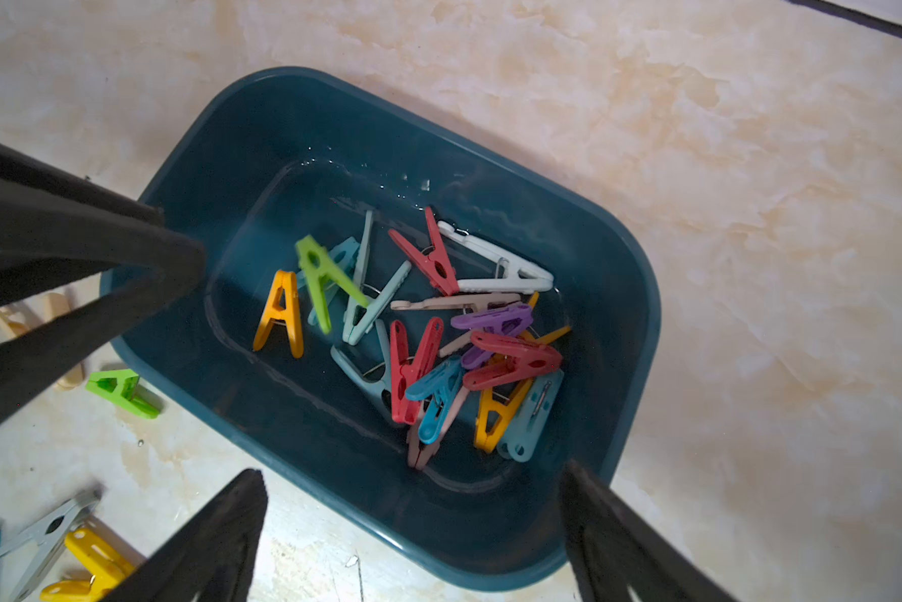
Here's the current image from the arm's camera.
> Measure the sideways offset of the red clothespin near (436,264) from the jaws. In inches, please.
Right by 0.5 in.
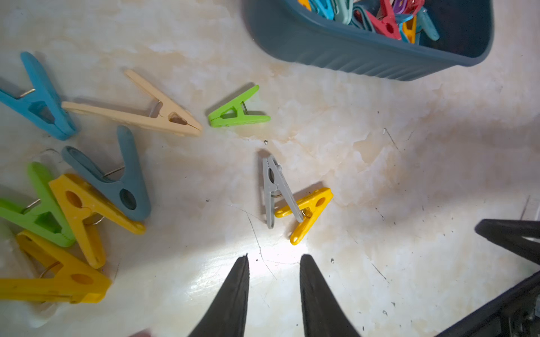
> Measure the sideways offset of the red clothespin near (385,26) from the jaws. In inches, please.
Right by 4.5 in.
